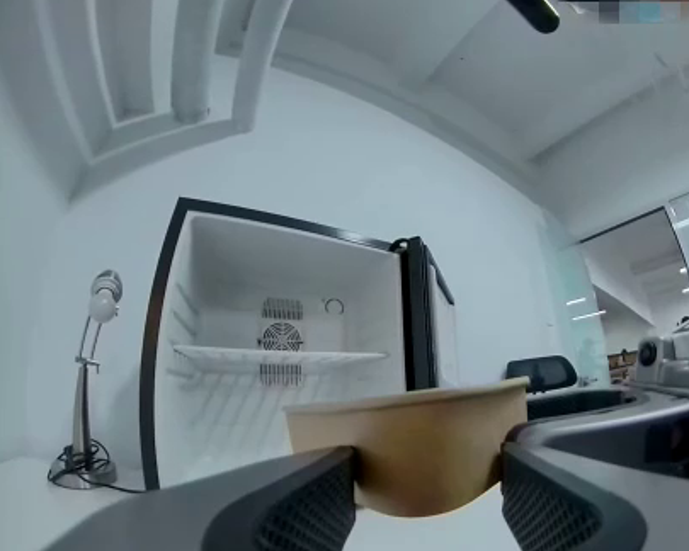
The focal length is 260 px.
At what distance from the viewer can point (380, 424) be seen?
0.077 m

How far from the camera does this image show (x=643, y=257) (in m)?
1.742

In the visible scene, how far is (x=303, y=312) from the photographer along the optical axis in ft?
2.048

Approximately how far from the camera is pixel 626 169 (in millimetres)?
1434

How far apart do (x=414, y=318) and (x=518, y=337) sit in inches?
40.58

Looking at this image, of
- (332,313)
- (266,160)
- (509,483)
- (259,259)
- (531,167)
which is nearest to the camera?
(509,483)

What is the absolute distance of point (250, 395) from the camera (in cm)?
51.6

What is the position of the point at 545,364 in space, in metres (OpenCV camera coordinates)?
(0.926, 0.400, 0.899)

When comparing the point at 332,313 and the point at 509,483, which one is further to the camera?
the point at 332,313

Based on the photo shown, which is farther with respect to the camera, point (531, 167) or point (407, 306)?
point (531, 167)

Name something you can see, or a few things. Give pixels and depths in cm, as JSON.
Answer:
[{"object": "shared open mini fridge", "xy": [240, 403], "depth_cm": 50.2}]

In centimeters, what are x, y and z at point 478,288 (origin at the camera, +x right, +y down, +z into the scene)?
(63.1, 4.5, 110.5)

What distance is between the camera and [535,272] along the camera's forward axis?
1.387 m

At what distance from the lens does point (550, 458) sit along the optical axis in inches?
1.85

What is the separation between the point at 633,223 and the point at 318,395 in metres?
3.004

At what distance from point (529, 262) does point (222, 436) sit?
5.880 ft

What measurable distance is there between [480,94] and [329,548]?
2810mm

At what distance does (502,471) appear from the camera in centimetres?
6.5
